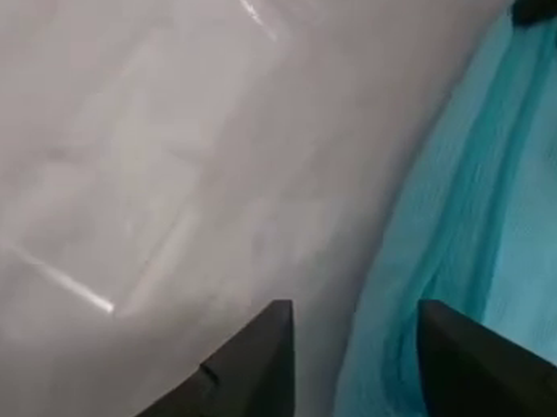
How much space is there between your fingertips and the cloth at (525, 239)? 11.8 cm
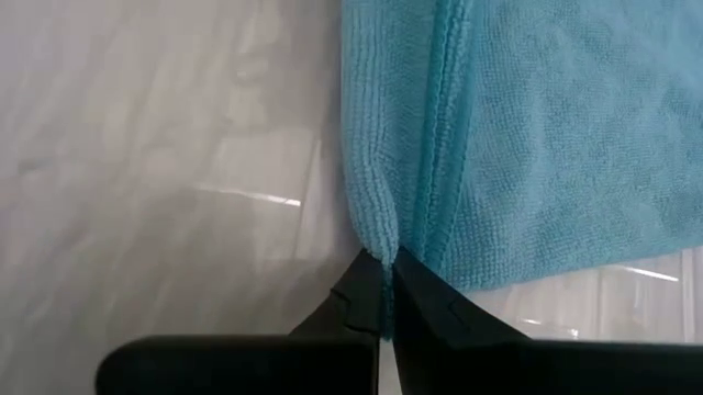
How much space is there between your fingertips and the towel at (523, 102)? 8.6 cm
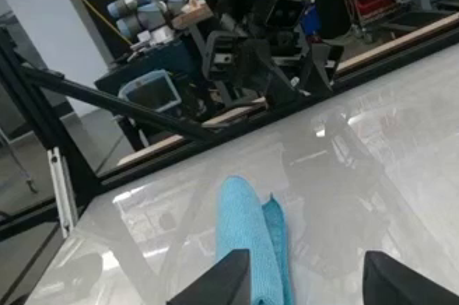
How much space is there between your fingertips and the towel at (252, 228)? 25.5 cm
